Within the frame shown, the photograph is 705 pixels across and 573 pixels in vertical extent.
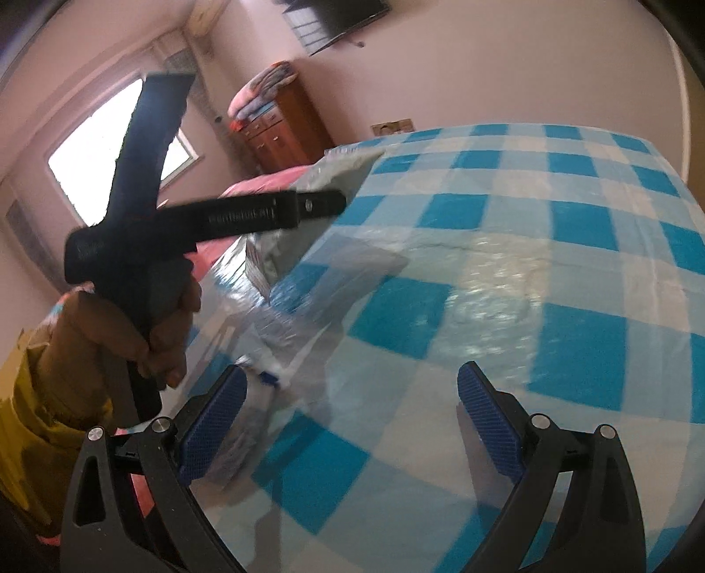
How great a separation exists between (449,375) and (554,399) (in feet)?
0.185

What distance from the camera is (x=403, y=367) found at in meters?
0.141

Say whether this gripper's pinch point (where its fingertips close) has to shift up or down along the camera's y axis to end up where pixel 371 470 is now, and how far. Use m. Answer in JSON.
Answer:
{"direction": "down", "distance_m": 0.049}

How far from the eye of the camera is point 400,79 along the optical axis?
1.186 m

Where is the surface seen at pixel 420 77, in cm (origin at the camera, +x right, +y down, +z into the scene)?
(35.3, -116.4, 110.2)

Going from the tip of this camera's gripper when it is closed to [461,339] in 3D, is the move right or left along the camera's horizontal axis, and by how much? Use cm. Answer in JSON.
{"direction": "right", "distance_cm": 5.6}

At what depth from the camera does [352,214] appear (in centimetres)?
27.7

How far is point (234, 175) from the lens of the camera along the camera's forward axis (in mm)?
2512

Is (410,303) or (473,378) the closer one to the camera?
(473,378)

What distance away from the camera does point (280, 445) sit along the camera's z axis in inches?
5.33

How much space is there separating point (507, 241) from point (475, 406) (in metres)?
0.125

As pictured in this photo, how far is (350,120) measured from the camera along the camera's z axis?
168.8 cm

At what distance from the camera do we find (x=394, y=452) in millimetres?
112

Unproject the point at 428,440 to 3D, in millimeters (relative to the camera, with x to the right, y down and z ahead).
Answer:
(34, 69, 109)

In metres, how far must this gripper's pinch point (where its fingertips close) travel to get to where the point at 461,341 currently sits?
0.057

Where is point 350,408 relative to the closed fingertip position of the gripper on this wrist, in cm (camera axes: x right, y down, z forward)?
(-0.4, 2.6, 0.8)

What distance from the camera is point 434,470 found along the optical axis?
3.86 inches

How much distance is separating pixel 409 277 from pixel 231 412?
139 millimetres

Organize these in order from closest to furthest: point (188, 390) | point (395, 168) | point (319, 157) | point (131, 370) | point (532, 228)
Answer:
point (131, 370), point (532, 228), point (188, 390), point (395, 168), point (319, 157)

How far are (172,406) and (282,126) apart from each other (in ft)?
6.916

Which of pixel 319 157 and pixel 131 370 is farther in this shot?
pixel 319 157

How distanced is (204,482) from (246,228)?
17.0 centimetres

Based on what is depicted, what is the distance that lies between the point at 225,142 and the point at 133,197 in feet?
9.714

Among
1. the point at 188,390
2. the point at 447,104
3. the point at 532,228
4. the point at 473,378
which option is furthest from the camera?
the point at 447,104

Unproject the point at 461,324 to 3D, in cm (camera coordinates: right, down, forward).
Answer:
(5.9, 1.8, 14.3)

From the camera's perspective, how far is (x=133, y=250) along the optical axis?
0.083m

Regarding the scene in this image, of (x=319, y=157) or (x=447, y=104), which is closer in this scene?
(x=447, y=104)
